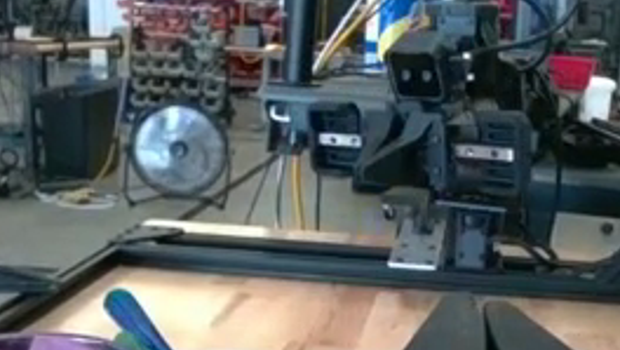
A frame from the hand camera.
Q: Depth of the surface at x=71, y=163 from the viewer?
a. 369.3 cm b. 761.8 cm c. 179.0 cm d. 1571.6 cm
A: a. 369.3 cm
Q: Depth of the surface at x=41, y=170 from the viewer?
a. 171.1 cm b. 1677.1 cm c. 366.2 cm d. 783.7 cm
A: c. 366.2 cm
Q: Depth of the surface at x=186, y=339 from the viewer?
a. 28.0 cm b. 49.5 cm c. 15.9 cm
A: b. 49.5 cm
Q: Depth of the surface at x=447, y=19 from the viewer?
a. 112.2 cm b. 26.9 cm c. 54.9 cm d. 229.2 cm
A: c. 54.9 cm
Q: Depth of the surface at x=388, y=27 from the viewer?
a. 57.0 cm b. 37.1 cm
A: a. 57.0 cm
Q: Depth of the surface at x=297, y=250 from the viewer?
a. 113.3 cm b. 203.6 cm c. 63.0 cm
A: c. 63.0 cm
